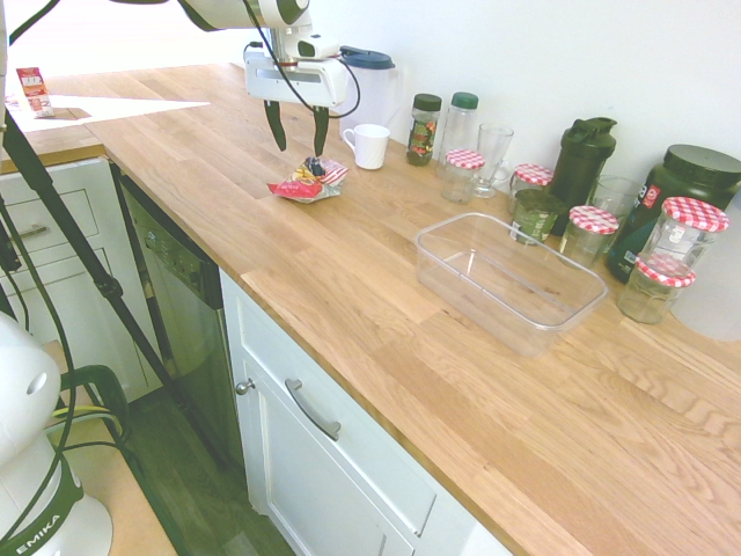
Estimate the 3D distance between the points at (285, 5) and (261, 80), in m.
0.207
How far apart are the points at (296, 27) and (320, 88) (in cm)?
9.8
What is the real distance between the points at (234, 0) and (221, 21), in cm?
4.3
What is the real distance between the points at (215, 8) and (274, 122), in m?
0.243
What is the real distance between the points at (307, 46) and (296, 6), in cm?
8.4
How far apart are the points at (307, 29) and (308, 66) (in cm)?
5.8
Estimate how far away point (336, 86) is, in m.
0.762
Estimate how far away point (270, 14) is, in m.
0.638
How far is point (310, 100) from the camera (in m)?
0.793
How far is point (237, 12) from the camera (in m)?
0.640
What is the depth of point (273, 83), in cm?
81.2
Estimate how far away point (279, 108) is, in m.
0.856
